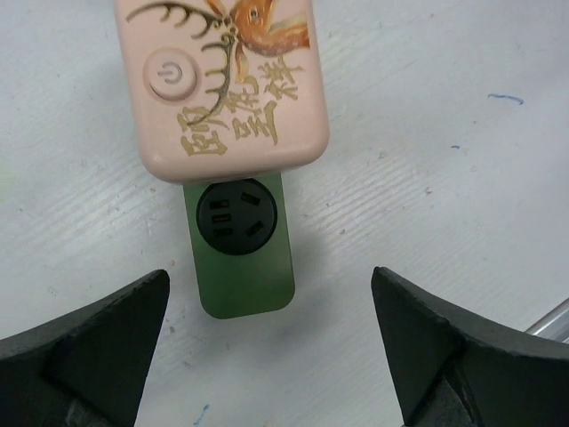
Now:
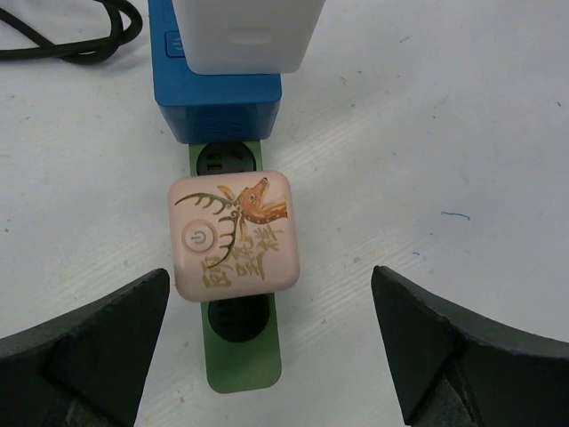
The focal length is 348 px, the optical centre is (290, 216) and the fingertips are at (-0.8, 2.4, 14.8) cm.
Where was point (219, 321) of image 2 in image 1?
[211, 228]
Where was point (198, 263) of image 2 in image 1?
[173, 117]
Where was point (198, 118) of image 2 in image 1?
out of view
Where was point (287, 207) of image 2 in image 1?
[309, 32]
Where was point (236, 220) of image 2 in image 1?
[230, 49]
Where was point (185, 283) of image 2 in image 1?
[154, 148]
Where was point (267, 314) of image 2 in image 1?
[273, 218]
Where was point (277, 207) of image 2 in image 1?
[294, 30]
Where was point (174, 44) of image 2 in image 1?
out of view
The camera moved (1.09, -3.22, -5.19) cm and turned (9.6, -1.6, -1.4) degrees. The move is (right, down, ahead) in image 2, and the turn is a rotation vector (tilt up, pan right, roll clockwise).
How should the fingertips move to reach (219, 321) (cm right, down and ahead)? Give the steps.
Same point in image 1: (211, 228)
Lens distortion: small
Corrected for the turn = (211, 228) rotated by (-9.6, 1.6, 1.4) degrees = (219, 285)
Disparity in y = 285 - 321 = -36 px
Pixels from centre = 285 - 216 = 69 px
Depth = (focal length · move down - pixels from centre · move ahead) / disparity = (348 · (-3.22) - 69 · (-5.19)) / (-36) = (-1120.56 - (-358.11)) / (-36) = -762.45 / (-36) = 21.2 cm
Right of the camera = (x - centre x) · depth / focal length = (219 - 290) · 21.2 / 348 = -4.3 cm
Down from the camera = (y - centre y) · depth / focal length = (321 - 216) · 21.2 / 348 = 6.4 cm
From the fingertips = (right, down, depth) - fingertips = (-4.3, 6.4, 21.2) - (-0.8, 2.4, 14.8) = (-3.5, 4.0, 6.4) cm
Between the fingers? no
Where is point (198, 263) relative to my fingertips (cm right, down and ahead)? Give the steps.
Same point in image 1: (173, 117)
Lens distortion: small
Corrected for the turn = (173, 117) rotated by (-9.6, 1.6, 1.4) degrees = (189, 176)
Disparity in y = 176 - 263 = -87 px
Pixels from centre = 176 - 216 = -40 px
Depth = (focal length · move down - pixels from centre · move ahead) / disparity = (348 · (-3.22) - (-40) · (-5.19)) / (-87) = (-1120.56 - 207.6) / (-87) = -1328.16 / (-87) = 15.3 cm
Right of the camera = (x - centre x) · depth / focal length = (198 - 290) · 15.3 / 348 = -4.0 cm
Down from the camera = (y - centre y) · depth / focal length = (263 - 216) · 15.3 / 348 = 2.1 cm
From the fingertips = (right, down, depth) - fingertips = (-4.0, 2.1, 15.3) - (-0.8, 2.4, 14.8) = (-3.2, -0.3, 0.5) cm
Between the fingers? maybe
